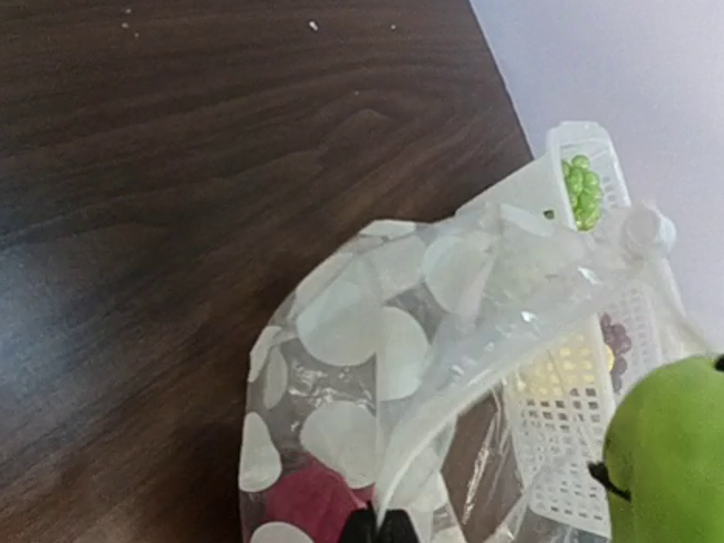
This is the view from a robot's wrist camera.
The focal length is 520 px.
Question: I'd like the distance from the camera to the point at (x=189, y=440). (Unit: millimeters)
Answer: Roughly 198 millimeters

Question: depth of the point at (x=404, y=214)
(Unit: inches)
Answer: Roughly 13.8 inches

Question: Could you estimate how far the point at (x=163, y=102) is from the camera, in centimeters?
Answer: Roughly 21.6 centimeters

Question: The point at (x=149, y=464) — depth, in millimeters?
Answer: Roughly 182 millimeters

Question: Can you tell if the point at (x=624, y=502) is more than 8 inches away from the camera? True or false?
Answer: False

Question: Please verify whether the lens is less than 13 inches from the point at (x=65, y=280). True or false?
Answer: True

